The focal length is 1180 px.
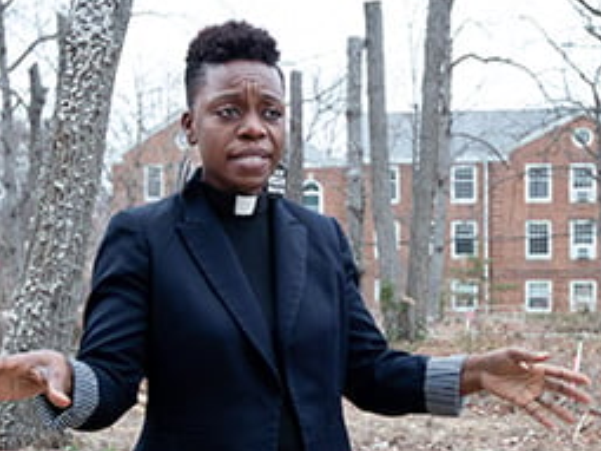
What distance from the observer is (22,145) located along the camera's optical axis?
4122 cm

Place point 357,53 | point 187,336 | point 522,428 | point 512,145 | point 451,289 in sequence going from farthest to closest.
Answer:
point 512,145
point 451,289
point 357,53
point 522,428
point 187,336

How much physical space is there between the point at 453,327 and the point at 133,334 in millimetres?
19905

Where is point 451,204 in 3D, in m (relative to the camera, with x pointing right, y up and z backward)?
(6.14, 0.86, -47.82)

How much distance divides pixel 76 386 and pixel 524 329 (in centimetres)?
1856

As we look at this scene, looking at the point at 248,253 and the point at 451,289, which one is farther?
the point at 451,289

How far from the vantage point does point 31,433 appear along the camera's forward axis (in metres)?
9.10

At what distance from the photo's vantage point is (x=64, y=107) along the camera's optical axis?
29.0 ft

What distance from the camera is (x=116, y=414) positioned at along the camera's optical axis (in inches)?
92.2

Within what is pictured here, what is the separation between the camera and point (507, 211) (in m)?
47.1

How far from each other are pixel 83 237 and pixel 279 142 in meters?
6.65

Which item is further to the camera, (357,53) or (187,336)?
(357,53)

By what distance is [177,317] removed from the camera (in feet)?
7.79

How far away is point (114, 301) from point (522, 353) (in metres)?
0.91

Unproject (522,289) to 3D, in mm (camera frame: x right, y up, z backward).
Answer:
(8905, -2551, -46851)

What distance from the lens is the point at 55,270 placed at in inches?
347

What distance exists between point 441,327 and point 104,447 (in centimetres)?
1314

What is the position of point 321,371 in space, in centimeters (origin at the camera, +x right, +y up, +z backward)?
(5, -31, -247)

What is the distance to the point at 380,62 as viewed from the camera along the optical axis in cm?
2312

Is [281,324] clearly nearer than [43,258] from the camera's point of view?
Yes

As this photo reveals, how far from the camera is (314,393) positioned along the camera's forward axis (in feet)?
7.98

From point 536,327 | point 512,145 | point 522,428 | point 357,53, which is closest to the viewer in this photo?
point 522,428

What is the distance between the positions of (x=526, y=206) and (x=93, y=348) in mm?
45801
